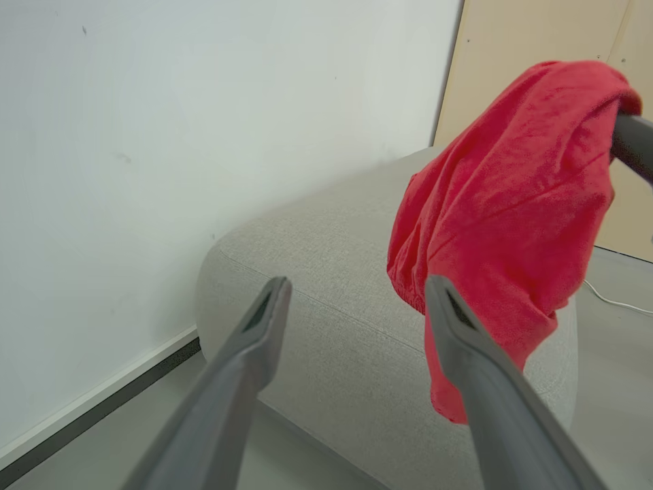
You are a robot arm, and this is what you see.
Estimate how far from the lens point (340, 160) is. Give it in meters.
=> 0.989 m
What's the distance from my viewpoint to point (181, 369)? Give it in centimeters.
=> 70.5 cm
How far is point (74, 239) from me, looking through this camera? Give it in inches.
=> 18.9 in
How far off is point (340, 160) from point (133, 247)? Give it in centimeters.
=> 61.4 cm
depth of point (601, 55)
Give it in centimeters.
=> 103.3 cm
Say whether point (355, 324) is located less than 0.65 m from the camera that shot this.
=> yes
